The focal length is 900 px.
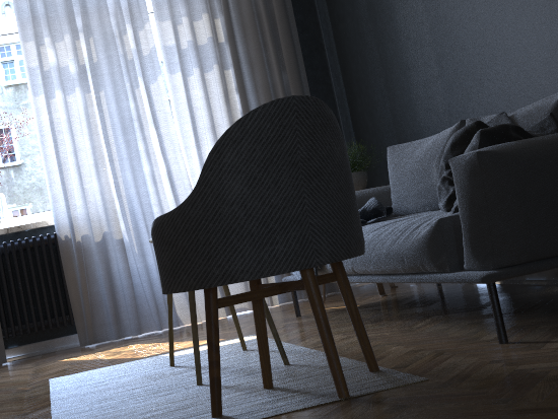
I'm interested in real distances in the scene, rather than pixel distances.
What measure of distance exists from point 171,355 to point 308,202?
1545 millimetres

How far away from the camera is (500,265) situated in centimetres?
280

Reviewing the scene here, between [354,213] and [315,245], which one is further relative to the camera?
[354,213]

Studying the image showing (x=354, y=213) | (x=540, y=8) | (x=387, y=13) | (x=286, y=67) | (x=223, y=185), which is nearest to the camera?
(x=223, y=185)

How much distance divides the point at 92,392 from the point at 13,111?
308 centimetres

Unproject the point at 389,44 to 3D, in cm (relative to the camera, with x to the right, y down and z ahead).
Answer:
(64, -97, 532)

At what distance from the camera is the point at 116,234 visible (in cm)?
562

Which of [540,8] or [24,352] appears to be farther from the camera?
[24,352]

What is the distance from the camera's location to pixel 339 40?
6.05m

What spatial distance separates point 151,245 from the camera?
223 inches

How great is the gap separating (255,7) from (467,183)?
353 centimetres

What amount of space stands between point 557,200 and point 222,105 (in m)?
3.42

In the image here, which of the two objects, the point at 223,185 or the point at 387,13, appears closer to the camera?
the point at 223,185

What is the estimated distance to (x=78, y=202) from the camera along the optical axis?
5635 mm

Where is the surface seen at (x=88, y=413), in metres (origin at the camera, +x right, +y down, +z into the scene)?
(-0.62, 0.67, 2.92)

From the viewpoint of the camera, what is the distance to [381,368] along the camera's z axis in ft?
8.99

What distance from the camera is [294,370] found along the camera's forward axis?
302 centimetres

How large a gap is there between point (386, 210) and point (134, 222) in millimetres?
1964

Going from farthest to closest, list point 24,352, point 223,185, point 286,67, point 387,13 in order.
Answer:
point 286,67 > point 24,352 > point 387,13 > point 223,185

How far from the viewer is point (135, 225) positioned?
566cm

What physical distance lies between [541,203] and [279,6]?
3.60m

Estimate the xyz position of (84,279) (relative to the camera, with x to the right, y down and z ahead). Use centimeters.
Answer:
(-122, 44, 556)

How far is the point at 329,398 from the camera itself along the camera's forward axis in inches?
95.9
